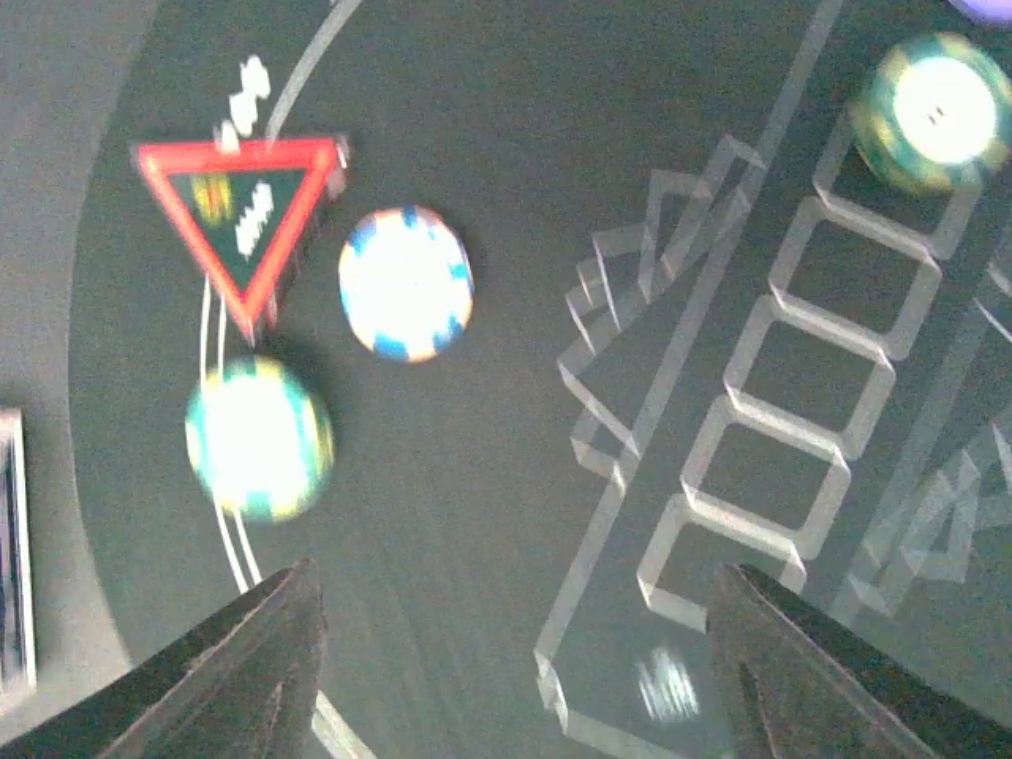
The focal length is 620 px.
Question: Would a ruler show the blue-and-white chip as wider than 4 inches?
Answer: no

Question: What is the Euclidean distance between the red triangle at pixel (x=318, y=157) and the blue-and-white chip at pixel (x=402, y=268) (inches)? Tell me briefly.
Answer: About 1.7 inches.

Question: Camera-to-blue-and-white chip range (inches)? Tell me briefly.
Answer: That's 7.4 inches.

